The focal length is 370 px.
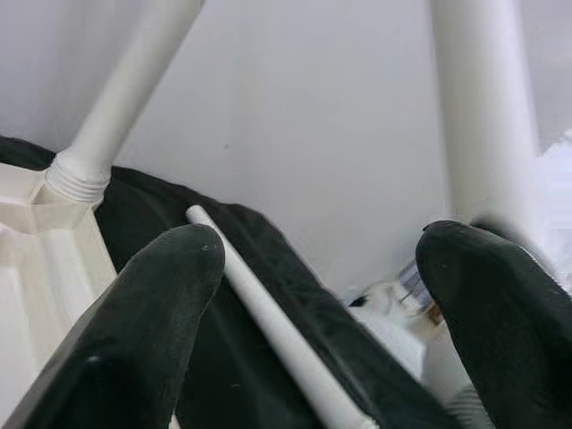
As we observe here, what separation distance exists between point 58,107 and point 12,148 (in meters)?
0.062

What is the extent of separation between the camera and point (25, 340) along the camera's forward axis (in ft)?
0.745

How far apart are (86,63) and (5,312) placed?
0.821 ft

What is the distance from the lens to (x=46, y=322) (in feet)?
0.800

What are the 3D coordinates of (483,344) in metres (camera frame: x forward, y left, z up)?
(0.074, -0.040, -0.027)

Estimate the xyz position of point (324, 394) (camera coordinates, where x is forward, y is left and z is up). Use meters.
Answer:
(0.390, -0.037, -0.195)

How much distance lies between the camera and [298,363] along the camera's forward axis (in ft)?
1.344

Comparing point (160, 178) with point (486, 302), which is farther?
point (160, 178)

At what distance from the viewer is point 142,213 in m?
0.464

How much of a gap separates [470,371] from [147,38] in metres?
0.411

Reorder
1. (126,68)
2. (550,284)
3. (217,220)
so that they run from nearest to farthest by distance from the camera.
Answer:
(550,284), (126,68), (217,220)

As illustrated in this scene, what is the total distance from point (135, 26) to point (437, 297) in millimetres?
393

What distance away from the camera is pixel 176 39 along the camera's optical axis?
1.279 ft

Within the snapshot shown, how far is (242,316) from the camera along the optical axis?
0.434 metres

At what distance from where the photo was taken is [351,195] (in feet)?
2.665

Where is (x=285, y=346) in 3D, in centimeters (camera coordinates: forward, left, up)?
(42.0, 0.5, -15.4)

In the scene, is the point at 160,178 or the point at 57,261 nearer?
the point at 57,261

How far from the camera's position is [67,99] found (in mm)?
374

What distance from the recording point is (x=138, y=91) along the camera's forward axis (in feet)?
1.316

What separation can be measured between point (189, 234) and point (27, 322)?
0.718 ft

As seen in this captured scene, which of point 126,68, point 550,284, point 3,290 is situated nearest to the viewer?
point 550,284

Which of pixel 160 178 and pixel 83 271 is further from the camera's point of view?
pixel 160 178

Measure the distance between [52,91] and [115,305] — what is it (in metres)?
0.389
